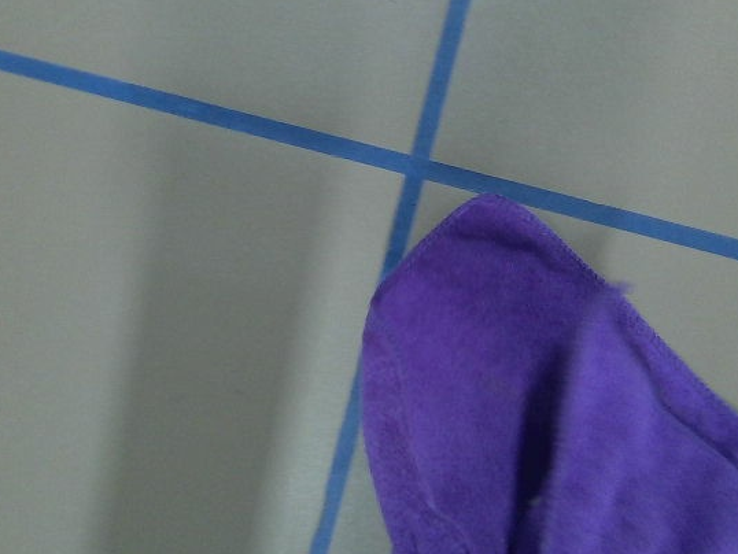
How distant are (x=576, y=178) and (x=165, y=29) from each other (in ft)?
0.727

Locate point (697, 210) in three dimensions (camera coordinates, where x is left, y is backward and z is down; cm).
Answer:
(-16.6, -32.1, -3.4)

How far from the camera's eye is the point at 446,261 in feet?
1.038

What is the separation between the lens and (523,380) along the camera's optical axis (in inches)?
11.90

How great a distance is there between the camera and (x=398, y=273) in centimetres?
32.4

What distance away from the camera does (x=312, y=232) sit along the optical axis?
1.079 feet

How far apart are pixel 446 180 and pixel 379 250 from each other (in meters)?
0.049

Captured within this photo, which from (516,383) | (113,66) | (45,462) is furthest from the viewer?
(45,462)

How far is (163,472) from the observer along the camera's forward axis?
0.344 metres

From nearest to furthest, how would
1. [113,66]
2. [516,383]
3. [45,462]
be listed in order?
1. [516,383]
2. [113,66]
3. [45,462]

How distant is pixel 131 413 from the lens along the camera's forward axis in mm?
342

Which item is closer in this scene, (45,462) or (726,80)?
(726,80)

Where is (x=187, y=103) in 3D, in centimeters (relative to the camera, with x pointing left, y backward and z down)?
(9.3, -32.4, -8.9)

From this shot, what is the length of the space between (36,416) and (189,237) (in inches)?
5.15

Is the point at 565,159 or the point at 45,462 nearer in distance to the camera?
the point at 565,159

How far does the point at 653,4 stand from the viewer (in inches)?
12.27

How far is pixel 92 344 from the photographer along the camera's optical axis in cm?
33.9

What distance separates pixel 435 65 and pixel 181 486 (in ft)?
0.852

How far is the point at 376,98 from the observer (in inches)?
12.64

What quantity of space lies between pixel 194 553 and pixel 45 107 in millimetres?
251

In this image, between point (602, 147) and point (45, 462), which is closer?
point (602, 147)

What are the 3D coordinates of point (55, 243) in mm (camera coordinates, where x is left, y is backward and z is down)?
(166, -334, -18)

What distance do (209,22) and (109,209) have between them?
109 mm
